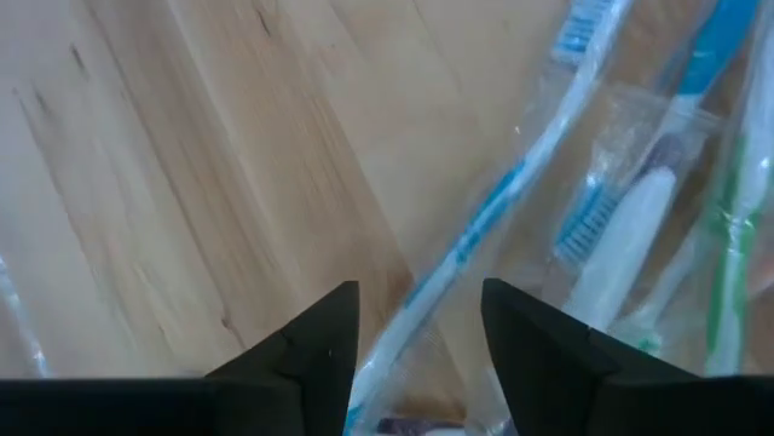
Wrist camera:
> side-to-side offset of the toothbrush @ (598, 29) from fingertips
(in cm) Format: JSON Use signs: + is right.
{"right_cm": 5.8}
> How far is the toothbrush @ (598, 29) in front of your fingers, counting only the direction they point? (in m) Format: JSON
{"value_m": 0.044}
